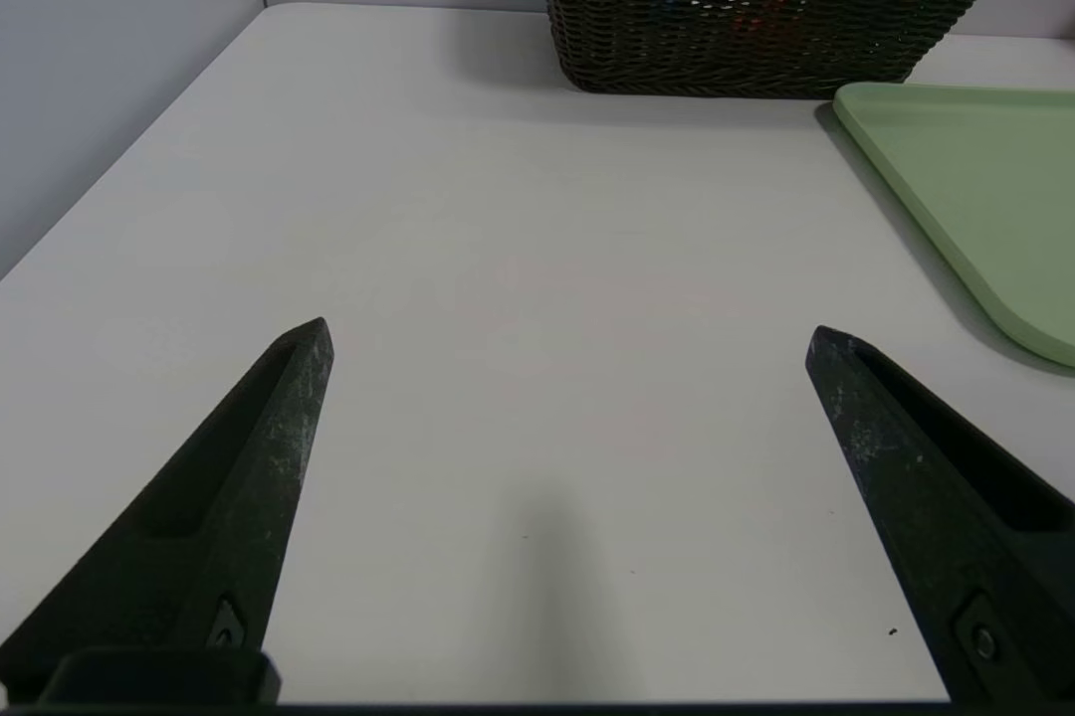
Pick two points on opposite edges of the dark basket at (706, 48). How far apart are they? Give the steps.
True size ≈ 24.0 cm
Opposite edges: (556, 49), (929, 49)
Apparent size = 929 − 556 = 373 px
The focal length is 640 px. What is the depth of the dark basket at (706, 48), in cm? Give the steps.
Depth = focal length × true size / apparent size = 640 × 24.0 / 373 = 41.2 cm
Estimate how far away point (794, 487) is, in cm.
21.1
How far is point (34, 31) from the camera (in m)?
0.30
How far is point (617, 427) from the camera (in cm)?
22.7
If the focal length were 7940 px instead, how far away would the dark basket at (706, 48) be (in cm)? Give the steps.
Depth = focal length × true size / apparent size = 7940 × 24.0 / 373 = 510.9 cm
